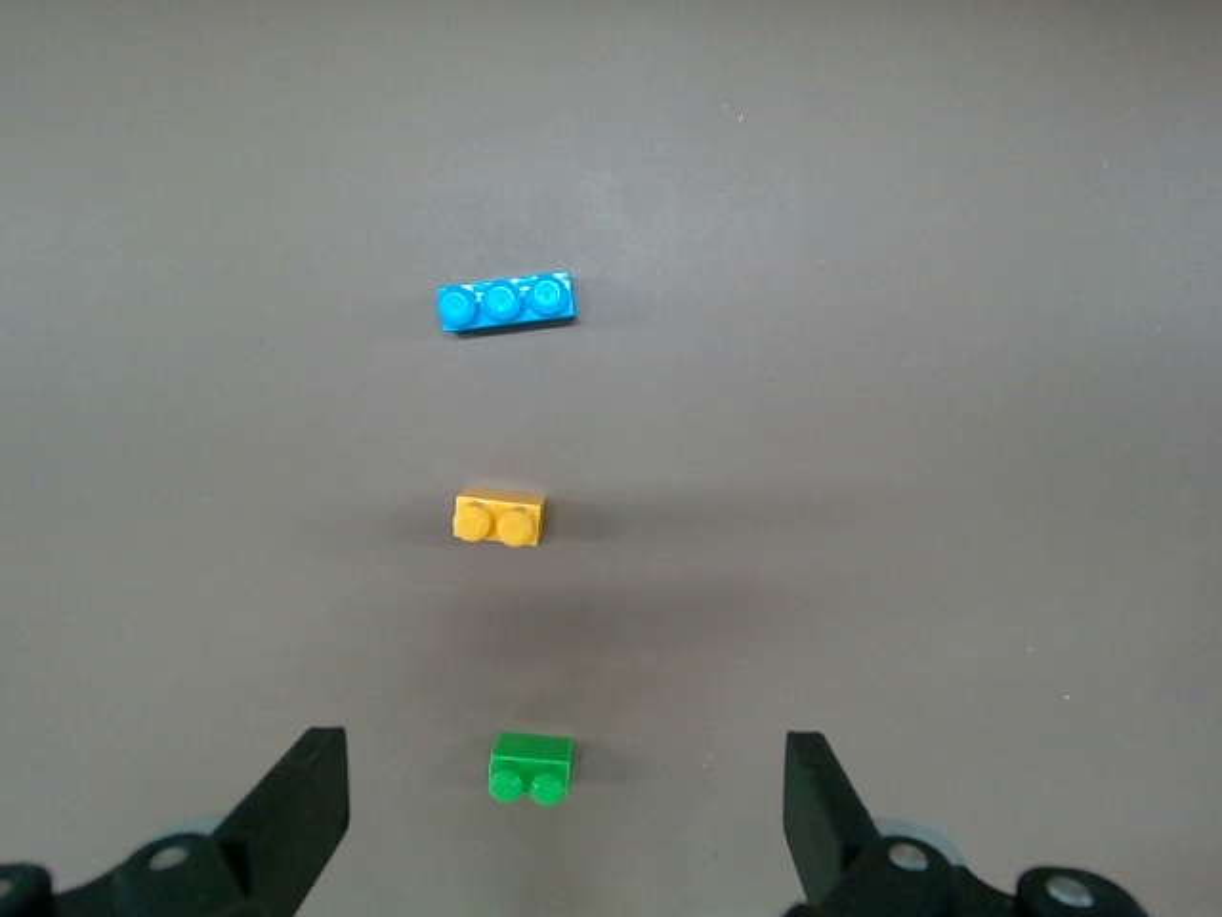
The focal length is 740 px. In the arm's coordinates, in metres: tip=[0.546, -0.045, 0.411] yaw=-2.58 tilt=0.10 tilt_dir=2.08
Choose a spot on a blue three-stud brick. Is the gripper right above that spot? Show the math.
Blue three-stud brick: at (505, 306)
Spot straight below the gripper: (606, 447)
Offset right in the picture ≈ -0.066 m
Offset up in the picture ≈ 0.107 m
Picture right, in the arm's axes = (cos(yaw), sin(yaw)) = (cos(-2.58), sin(-2.58)) = (-0.846, -0.533)
Picture up, in the arm's axes = (-sin(yaw), cos(yaw)) = (0.533, -0.846)
Move = offset right × picture right + offset up × picture up = -0.066 × (-0.846, -0.533) + 0.107 × (0.533, -0.846) = (0.113, -0.055) m
Goal = tip + move = (0.546, -0.045) + (0.113, -0.055) = (0.659, -0.100) m
Length of the move = √(0.113² + (-0.055)²) = 0.126 m
Lined up (within 0.02 m)? 0.126 ≥ 0.02, so no
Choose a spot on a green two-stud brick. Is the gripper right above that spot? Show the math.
Green two-stud brick: at (533, 770)
Spot straight below the gripper: (606, 447)
Offset right in the picture ≈ -0.062 m
Offset up in the picture ≈ -0.246 m
Picture right, in the arm's axes = (cos(yaw), sin(yaw)) = (cos(-2.58), sin(-2.58)) = (-0.846, -0.533)
Picture up, in the arm's axes = (-sin(yaw), cos(yaw)) = (0.533, -0.846)
Move = offset right × picture right + offset up × picture up = -0.062 × (-0.846, -0.533) + (-0.246) × (0.533, -0.846) = (-0.079, 0.241) m
Goal = tip + move = (0.546, -0.045) + (-0.079, 0.241) = (0.467, 0.196) m
Length of the move = √((-0.079)² + 0.241²) = 0.254 m
Lined up (within 0.02 m)? 0.254 ≥ 0.02, so no
